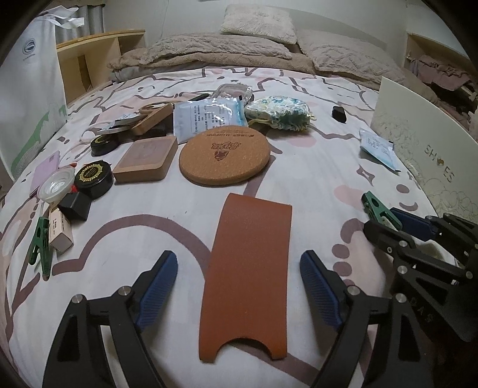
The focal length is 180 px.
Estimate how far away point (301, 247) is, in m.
0.119
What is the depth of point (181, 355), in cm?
7.3
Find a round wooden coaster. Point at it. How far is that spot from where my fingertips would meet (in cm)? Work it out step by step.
Where the fingertips would meet: at (236, 252), depth ≈ 13.1 cm
Round wooden coaster: at (223, 155), depth ≈ 17.6 cm
Forward = object depth - fingertip depth = 17.6 - 13.1 = 4.5 cm
Right of the fingertips ≈ -1.3 cm
Down from the fingertips ≈ -8.3 cm
Distance = sqrt(forward^2 + right^2 + down^2) = sqrt(4.5^2 + (-1.3)^2 + (-8.3)^2) = 9.5 cm
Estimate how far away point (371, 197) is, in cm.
13.9
